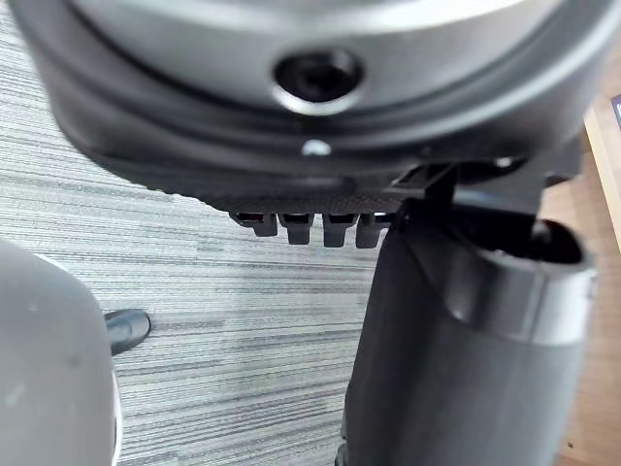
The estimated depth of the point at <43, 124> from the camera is 18.9 inches.
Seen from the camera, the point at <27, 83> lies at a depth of 18.8 inches.
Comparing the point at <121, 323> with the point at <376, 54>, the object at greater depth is the point at <121, 323>.
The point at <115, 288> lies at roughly 19.3 inches from the camera.
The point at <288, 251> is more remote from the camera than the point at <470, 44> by 23.8 inches.
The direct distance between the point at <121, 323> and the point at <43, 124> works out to 14.3 inches.
